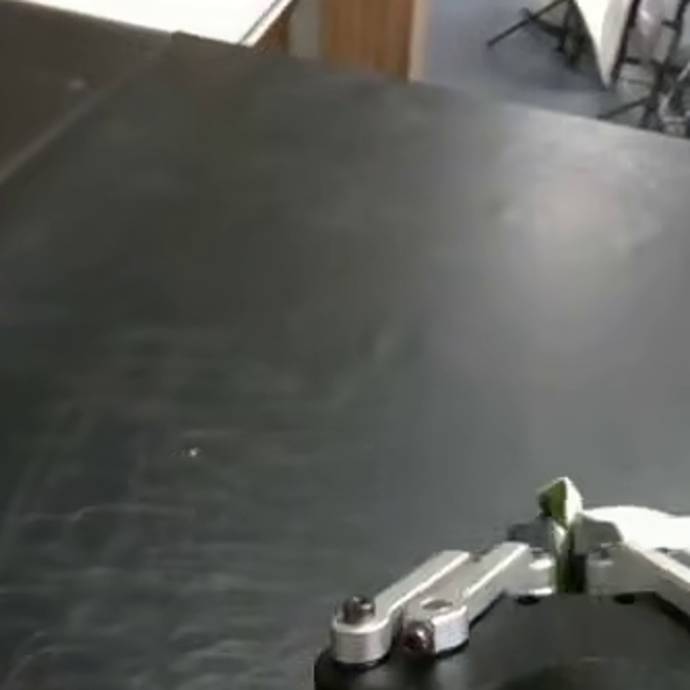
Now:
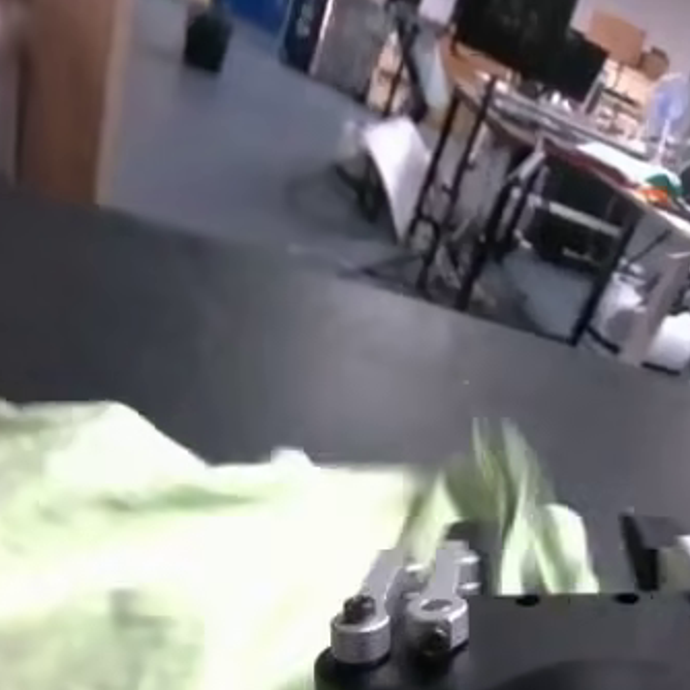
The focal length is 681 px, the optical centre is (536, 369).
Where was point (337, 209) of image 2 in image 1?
[538, 60]
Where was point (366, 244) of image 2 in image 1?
[576, 96]
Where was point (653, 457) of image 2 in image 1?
out of view
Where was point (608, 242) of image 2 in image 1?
out of view
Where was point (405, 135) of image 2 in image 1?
out of view
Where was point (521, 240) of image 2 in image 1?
out of view
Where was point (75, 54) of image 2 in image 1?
out of view
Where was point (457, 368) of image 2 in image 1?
out of view
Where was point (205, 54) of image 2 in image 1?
out of view
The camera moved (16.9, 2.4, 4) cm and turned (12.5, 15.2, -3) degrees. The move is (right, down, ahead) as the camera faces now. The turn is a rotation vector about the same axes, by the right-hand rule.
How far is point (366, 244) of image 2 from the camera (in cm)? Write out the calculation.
Same point in image 1: (576, 96)
Lens distortion: small
Corrected for the turn = (576, 96) rotated by (-12.5, -15.2, 3) degrees = (406, 252)
Parallax in x = 406 − 366 = 40 px
Pixels from centre = 406 − 536 = -130 px
Depth = (focal length × move right − pixels from centre × move ahead) / parallax = (681 × 16.9 − (-130) × 4) / 40 = (11508.9 − (-520)) / 40 = 12028.9 / 40 = 300.7 cm
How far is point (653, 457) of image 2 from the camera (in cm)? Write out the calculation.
Same point in image 1: out of view, so can't triangulate
Estimated depth ≈ 53.5 cm
